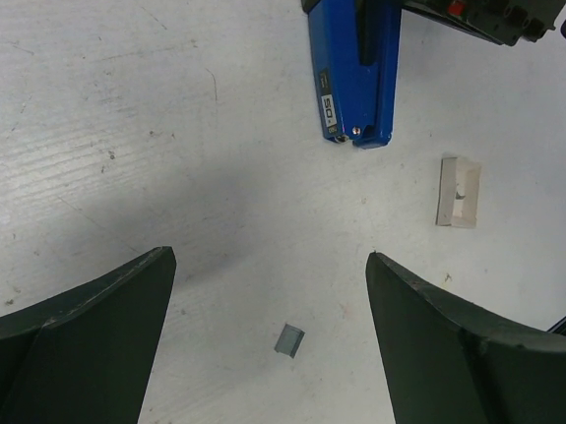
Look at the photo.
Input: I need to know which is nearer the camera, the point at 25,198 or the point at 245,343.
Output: The point at 25,198.
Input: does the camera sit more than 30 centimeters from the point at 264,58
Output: No.
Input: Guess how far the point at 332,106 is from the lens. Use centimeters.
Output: Approximately 23.2 centimeters.
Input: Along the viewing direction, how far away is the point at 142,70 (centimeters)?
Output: Approximately 20.4 centimeters.
